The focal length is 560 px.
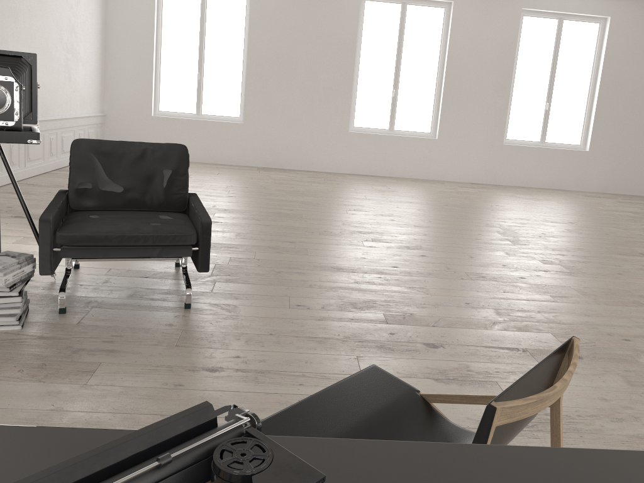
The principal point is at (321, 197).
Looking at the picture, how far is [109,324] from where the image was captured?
10.4 feet

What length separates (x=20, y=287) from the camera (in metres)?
3.06

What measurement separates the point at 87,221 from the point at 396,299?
7.04 ft

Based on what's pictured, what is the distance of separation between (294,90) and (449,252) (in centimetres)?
611

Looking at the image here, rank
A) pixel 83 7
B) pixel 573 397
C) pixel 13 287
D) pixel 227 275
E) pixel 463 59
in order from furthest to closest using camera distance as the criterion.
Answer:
pixel 463 59 → pixel 83 7 → pixel 227 275 → pixel 13 287 → pixel 573 397

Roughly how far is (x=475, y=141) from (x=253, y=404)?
31.1ft

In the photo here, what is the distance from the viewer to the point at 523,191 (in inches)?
416

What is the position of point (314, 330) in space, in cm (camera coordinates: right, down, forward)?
(-4, 80, 335)

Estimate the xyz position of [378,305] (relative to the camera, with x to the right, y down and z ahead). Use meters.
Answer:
(0.39, 0.75, 3.85)

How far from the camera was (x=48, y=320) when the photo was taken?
10.4 feet

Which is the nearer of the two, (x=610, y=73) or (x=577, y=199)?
(x=577, y=199)

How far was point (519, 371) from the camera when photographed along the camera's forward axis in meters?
3.03

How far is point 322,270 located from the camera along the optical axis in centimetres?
455

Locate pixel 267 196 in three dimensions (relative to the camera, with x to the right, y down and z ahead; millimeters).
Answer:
(-756, -7, 7729)

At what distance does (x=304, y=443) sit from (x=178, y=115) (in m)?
10.6

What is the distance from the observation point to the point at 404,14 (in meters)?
10.7

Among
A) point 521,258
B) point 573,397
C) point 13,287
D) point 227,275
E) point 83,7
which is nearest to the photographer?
point 573,397

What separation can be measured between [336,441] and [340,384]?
1.17 m

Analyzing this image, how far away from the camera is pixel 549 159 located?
11252 mm

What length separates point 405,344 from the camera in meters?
3.26

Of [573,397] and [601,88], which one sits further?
[601,88]

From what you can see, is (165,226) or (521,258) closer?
(165,226)

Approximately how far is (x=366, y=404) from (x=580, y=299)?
10.5ft
